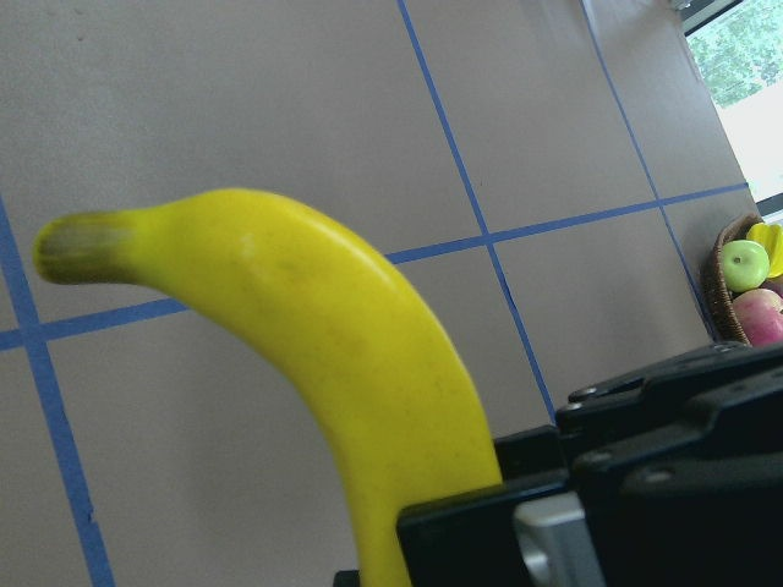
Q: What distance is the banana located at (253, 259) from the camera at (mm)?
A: 128 millimetres.
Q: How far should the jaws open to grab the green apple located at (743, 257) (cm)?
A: 6.3 centimetres.
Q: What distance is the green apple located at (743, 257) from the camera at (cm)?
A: 80.2 centimetres.
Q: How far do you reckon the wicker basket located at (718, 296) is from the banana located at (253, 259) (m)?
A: 0.824 metres.
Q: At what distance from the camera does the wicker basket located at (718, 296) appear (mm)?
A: 792 millimetres.
